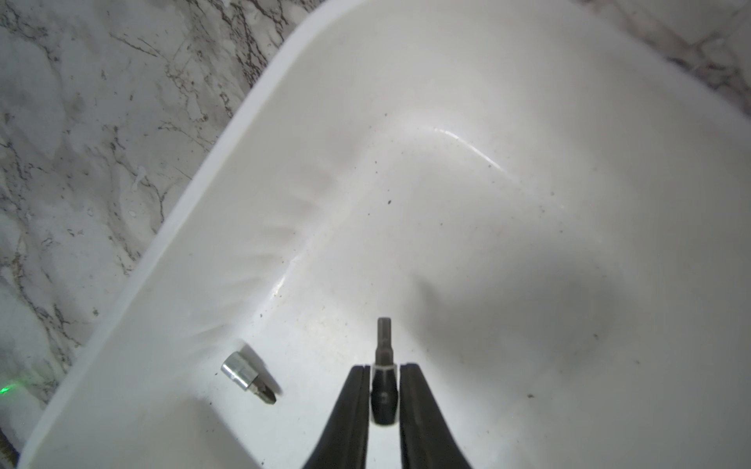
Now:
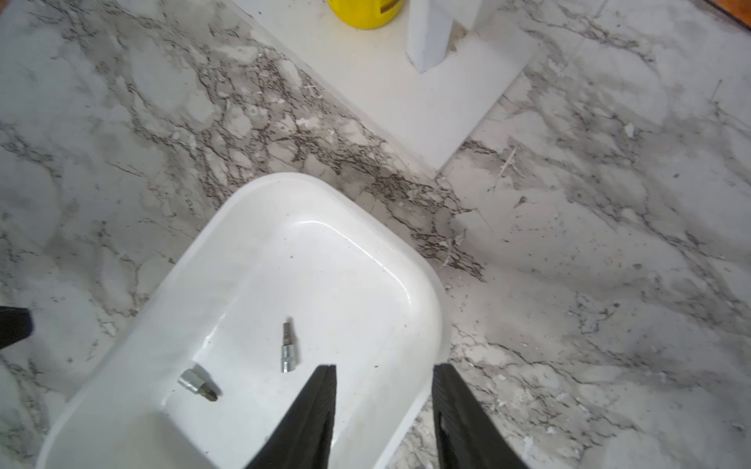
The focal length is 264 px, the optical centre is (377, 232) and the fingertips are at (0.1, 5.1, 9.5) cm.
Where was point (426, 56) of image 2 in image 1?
out of view
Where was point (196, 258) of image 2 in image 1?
[226, 169]
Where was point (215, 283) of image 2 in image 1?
[262, 225]
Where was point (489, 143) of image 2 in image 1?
out of view
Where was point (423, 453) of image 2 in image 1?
out of view
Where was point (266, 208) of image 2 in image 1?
[348, 89]
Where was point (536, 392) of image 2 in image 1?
out of view
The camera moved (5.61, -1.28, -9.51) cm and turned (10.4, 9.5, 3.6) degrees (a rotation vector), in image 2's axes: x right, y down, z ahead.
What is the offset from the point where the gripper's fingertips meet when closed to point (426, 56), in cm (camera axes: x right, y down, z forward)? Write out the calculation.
In image 1: out of view, so can't triangulate
Estimated depth ~ 21.6 cm
Right of the camera ~ 4.0 cm
Down from the camera ~ -13.5 cm
From the fingertips = (right, down, depth) - fingertips = (4.0, -13.5, 21.6) - (0.1, 5.1, 9.5) = (3.9, -18.6, 12.1) cm
Would the fingertips close on that exact spot? no
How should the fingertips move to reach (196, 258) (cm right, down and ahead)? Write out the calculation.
In image 1: (226, 169)
Lens distortion: small
With the camera's turn undone = (226, 169) rotated by (-10.4, -9.5, -3.6) degrees = (163, 226)
Shift in x = 163 - 196 = -33 px
Pixels from centre = 163 - 377 = -214 px
Depth = (focal length * move right - pixels from centre * move ahead) / shift = (264 * 5.61 - (-214) * (-9.51)) / (-33) = (1481.04 - 2035.14) / (-33) = -554.1 / (-33) = 16.8 cm
Right of the camera = (x - centre x) * depth / focal length = (196 - 377) * 16.8 / 264 = -11.5 cm
Down from the camera = (y - centre y) * depth / focal length = (258 - 232) * 16.8 / 264 = 1.7 cm
From the fingertips = (right, down, depth) - fingertips = (-11.5, 1.7, 16.8) - (0.1, 5.1, 9.5) = (-11.6, -3.4, 7.3) cm
Would the fingertips close on that exact spot? no
